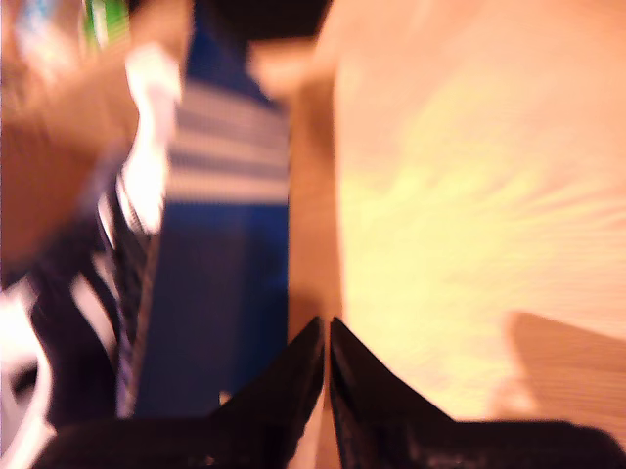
<question>For the spot at (268, 113) and the spot at (206, 176), which is farther from the camera?</question>
<answer>spot at (268, 113)</answer>
<question>distance from camera to the spot at (289, 226)? Answer in inches. Just the number.</question>
<answer>11.6</answer>
<question>Range to the spot at (419, 166)? Answer in inches. Just the number.</question>
<answer>10.8</answer>
<question>Estimate depth: the spot at (301, 334). Answer in inches. Just the number.</question>
<answer>4.6</answer>
